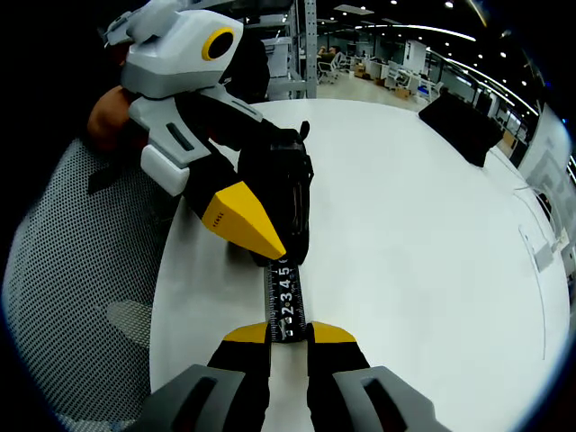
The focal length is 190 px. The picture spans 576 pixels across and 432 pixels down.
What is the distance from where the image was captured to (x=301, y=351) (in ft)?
0.377

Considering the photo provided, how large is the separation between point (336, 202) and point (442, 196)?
0.159 metres

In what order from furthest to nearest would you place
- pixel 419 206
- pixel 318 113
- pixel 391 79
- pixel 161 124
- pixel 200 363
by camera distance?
pixel 391 79 → pixel 318 113 → pixel 419 206 → pixel 200 363 → pixel 161 124

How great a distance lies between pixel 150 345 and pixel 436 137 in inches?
22.78

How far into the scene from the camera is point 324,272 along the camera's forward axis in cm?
14.9

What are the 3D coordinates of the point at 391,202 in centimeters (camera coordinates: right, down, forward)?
(11.3, -2.8, 18.8)

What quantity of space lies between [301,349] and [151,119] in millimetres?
183

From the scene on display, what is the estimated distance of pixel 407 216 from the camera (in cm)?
17.6

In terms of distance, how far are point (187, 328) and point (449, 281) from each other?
24.1cm

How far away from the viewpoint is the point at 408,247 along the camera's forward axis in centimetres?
15.7

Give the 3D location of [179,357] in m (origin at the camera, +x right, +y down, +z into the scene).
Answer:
(-0.089, 0.105, 0.107)

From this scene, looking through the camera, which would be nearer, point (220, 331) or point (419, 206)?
point (220, 331)

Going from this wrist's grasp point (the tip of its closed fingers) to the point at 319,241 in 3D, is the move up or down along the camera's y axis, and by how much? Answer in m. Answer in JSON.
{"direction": "up", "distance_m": 0.049}

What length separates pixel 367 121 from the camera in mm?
306

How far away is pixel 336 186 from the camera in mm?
201

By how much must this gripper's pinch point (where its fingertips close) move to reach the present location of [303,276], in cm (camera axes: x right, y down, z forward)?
(0.7, -2.3, 2.2)

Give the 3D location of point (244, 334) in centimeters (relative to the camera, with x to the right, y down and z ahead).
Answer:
(-2.3, 5.4, 8.4)

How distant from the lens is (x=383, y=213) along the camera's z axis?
7.06 inches

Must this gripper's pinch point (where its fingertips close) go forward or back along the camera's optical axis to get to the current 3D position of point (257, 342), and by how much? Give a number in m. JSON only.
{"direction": "back", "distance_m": 0.047}

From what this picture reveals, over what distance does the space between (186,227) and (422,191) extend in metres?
0.283

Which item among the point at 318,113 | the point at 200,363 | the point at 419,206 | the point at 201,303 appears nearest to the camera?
the point at 200,363

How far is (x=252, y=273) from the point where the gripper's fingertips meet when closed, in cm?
5.0

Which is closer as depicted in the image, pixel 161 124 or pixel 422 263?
pixel 161 124

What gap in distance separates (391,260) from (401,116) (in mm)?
397

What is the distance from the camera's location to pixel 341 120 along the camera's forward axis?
11.89 inches

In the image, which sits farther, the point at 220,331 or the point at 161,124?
the point at 220,331

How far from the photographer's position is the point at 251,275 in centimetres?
15.1
